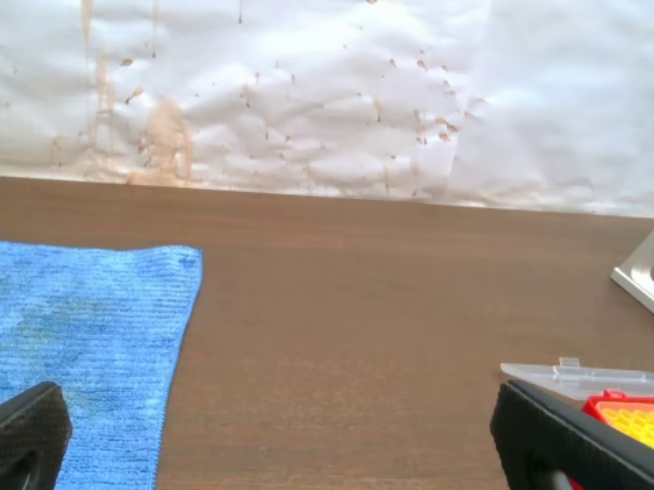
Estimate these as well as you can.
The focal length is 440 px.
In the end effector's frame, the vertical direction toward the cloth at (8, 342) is down.
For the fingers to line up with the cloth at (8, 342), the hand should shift 21cm left.
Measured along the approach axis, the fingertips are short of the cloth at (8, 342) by 18cm.
